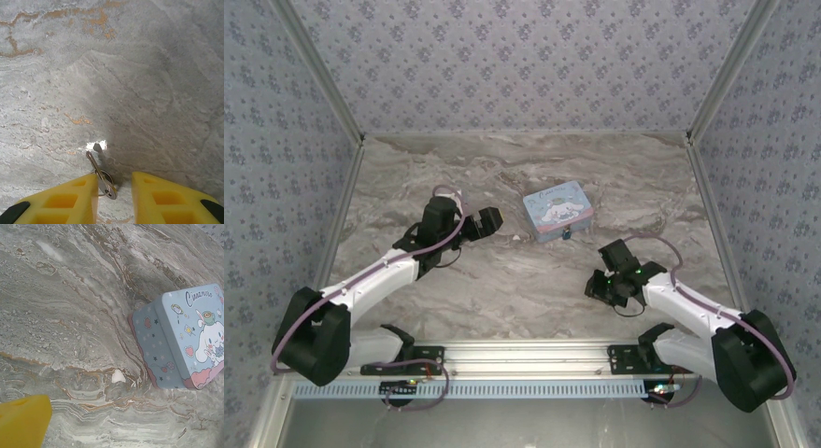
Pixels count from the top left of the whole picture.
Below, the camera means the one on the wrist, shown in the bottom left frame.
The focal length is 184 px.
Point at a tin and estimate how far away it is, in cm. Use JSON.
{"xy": [193, 336], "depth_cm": 24.0}
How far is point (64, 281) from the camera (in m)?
0.23
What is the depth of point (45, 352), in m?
0.19
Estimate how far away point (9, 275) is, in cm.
18.9
